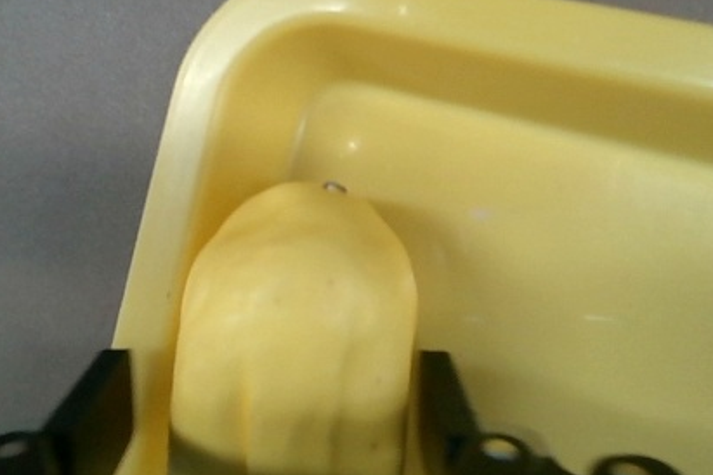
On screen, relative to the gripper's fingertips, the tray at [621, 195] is higher.
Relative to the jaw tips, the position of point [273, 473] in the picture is lower.
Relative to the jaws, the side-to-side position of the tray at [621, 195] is 84 mm right.
